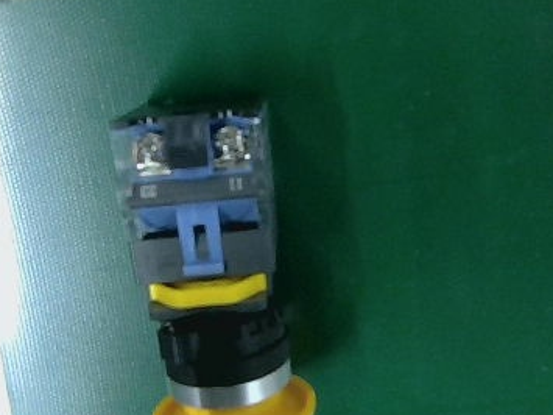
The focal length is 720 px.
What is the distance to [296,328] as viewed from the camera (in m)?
0.190

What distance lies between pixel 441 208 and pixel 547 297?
0.038m

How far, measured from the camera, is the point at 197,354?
162 millimetres

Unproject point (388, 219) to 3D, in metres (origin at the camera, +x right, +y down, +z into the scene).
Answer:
(0.029, 0.003, 0.182)

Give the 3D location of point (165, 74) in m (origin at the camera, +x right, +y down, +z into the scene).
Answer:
(-0.026, -0.032, 0.175)

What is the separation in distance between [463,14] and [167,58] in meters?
0.071

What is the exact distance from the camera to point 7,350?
19.3cm

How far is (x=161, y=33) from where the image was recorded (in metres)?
0.173

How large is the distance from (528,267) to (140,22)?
0.114 m

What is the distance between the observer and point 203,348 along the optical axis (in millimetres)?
162

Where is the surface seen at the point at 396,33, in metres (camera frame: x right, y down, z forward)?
(0.029, -0.042, 0.171)

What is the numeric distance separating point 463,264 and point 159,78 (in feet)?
0.293

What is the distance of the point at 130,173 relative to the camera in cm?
15.9

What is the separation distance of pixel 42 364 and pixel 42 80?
0.242 feet

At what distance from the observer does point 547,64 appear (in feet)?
0.561

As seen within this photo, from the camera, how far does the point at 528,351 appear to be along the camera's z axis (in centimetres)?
18.9

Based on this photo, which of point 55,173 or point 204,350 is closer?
point 204,350

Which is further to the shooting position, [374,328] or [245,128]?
[374,328]

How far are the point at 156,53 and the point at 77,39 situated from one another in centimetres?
1.9

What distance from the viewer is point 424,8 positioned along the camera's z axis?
16.9 cm
